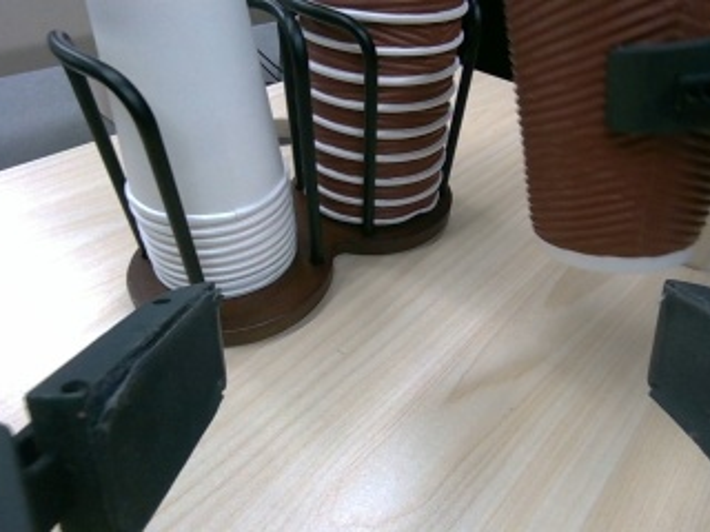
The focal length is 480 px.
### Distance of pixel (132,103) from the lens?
6.3 inches

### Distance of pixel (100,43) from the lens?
7.3 inches

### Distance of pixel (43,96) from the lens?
78.4 inches

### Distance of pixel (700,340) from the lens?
2.9 inches

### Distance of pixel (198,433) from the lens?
3.4 inches

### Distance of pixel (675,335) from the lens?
3.1 inches

